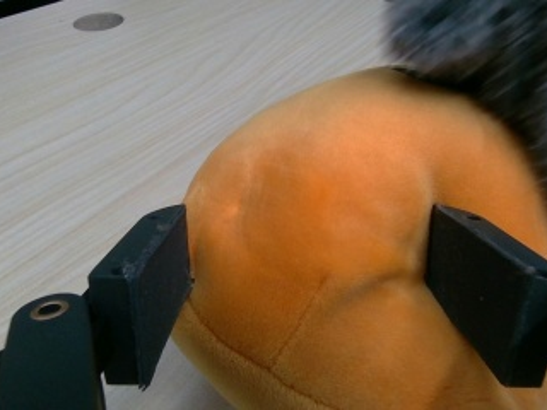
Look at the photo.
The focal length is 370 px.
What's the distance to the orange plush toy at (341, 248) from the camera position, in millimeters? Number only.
87
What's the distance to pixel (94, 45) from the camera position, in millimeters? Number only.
343
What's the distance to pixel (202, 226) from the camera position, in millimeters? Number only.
98
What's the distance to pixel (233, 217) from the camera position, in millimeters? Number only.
96
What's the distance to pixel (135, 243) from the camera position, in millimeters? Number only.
76
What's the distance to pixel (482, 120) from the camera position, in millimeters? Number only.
96
